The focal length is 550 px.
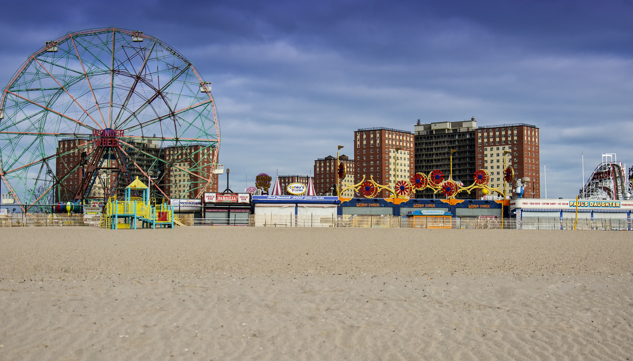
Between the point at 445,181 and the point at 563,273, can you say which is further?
the point at 445,181

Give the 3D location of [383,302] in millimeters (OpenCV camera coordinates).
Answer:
(1191, 2167, 9773)

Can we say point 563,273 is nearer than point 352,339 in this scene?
No

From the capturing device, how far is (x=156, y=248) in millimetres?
21441

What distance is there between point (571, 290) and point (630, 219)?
54365 mm

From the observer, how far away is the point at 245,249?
20852 mm

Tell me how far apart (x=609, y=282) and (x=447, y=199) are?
5625cm

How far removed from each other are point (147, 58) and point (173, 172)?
21584 mm

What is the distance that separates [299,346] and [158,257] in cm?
1158

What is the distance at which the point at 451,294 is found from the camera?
417 inches

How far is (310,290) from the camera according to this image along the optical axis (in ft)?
35.9

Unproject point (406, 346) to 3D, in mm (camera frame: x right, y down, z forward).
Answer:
(1154, 2125, 7030)

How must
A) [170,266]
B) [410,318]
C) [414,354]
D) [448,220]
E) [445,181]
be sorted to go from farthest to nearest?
1. [445,181]
2. [448,220]
3. [170,266]
4. [410,318]
5. [414,354]

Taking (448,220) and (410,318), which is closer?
(410,318)

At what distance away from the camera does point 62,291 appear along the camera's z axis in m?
10.4

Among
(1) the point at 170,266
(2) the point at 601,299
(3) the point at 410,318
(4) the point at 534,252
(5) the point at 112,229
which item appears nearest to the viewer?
(3) the point at 410,318

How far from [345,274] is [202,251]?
803 centimetres

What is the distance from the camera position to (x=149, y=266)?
14740 millimetres

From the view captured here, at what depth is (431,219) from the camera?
53.3 metres

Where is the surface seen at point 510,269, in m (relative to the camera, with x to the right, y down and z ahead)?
(5.21, 2.40, 14.68)

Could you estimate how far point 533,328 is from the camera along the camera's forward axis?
7902 millimetres

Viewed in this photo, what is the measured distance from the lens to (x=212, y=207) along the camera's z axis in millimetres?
63788

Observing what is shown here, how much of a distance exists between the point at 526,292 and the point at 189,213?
2239 inches
